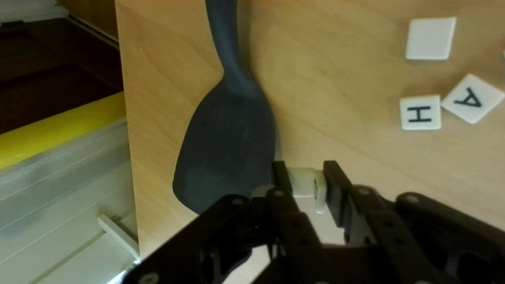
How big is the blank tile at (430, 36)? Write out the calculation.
Physical size ≈ 1.9 cm
Opposite edges: (430, 60), (431, 18)
Size in the image = √((431 - 430)² + (60 - 18)²) = 42 px
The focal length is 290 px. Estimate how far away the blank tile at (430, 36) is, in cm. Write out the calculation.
Distance = focal length × physical size / size in the image = 290 × 1.9 / 42 = 13.1 cm
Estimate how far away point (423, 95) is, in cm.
15.5
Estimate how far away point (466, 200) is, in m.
0.169
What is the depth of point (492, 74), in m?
0.136
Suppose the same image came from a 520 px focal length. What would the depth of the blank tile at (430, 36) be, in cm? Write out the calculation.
Distance = focal length × physical size / size in the image = 520 × 1.9 / 42 = 23.5 cm
